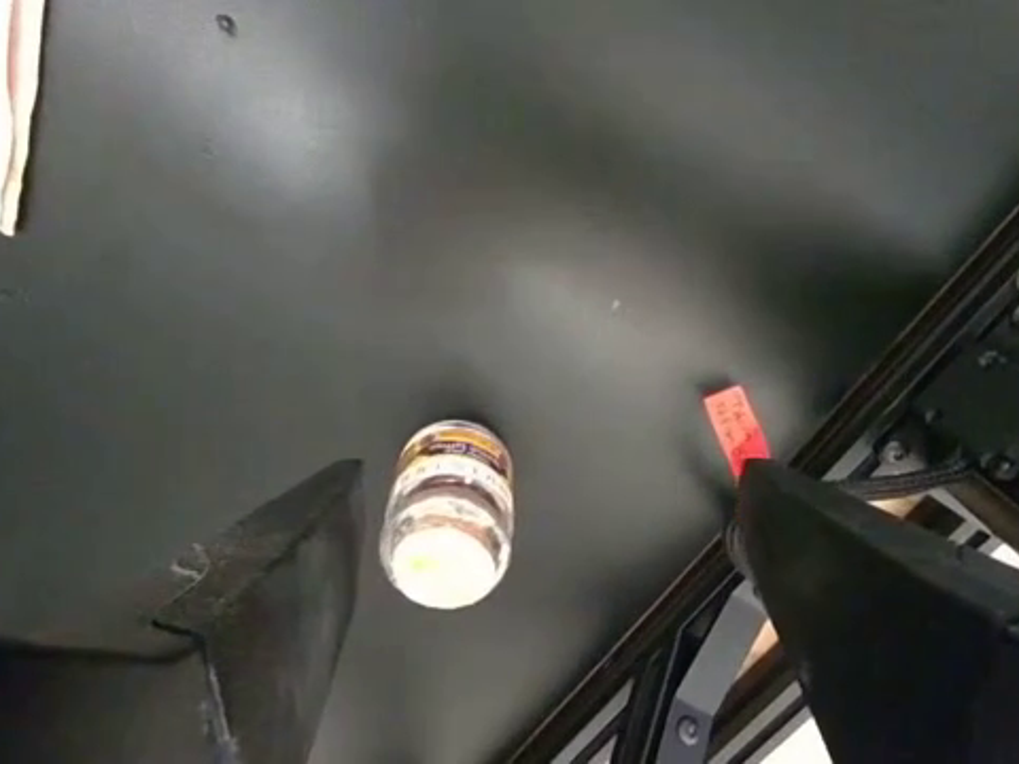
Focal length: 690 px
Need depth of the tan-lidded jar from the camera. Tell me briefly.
It's roughly 7.8 inches from the lens.
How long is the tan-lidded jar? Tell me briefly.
Somewhere around 2.5 inches.
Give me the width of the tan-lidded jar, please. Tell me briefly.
Around 1.5 inches, I'd say.
